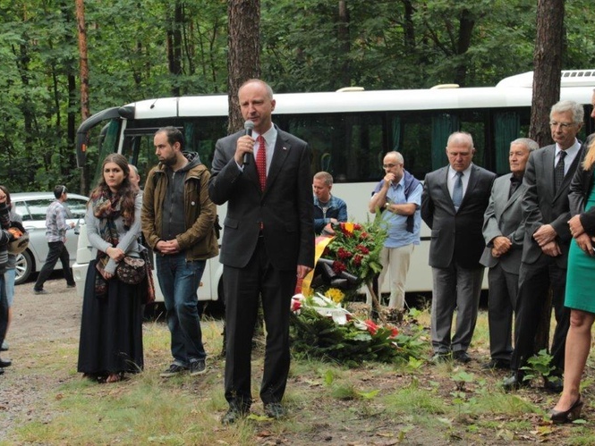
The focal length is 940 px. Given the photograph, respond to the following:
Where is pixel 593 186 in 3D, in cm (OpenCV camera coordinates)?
(182, -23, 577)

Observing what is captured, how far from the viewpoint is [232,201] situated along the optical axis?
6.16 m

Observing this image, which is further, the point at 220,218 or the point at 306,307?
the point at 220,218

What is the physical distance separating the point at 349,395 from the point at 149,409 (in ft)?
4.67

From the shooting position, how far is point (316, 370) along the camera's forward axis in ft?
24.6

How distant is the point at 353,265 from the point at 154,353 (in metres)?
2.20

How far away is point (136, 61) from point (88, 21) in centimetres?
232

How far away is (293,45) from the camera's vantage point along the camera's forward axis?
2327cm

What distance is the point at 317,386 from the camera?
7.02m

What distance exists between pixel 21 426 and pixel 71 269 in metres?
12.2

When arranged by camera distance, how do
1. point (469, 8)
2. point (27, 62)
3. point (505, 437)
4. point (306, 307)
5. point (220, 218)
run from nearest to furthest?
point (505, 437), point (306, 307), point (220, 218), point (469, 8), point (27, 62)

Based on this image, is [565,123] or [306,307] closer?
[565,123]

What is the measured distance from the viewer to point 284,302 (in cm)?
619

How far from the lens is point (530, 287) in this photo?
6.76 meters

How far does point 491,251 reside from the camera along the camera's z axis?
25.3 ft

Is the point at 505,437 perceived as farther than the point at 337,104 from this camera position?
No

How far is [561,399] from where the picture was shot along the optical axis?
5.81 m

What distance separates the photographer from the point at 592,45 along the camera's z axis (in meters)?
22.0

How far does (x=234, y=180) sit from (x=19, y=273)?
14231 millimetres

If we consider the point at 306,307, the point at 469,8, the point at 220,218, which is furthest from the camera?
the point at 469,8

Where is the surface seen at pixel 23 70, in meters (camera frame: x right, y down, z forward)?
(-8.79, -4.91, 29.92)

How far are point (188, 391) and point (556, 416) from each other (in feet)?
9.60

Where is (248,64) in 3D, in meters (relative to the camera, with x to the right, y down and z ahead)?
(-0.43, -1.37, 8.09)
